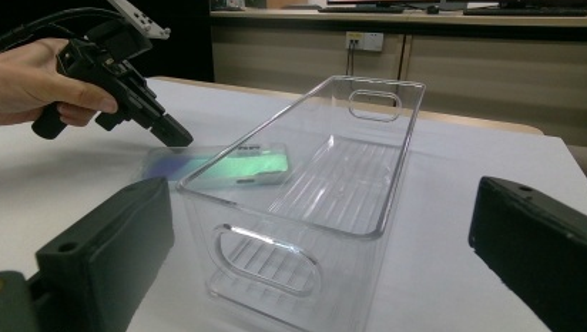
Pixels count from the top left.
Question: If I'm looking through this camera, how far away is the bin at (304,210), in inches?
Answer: 9.9 in or so.

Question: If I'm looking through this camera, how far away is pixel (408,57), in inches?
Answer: 54.4 in or so.

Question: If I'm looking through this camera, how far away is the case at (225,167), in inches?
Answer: 7.1 in or so.

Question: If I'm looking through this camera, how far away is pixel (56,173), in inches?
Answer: 12.0 in or so.

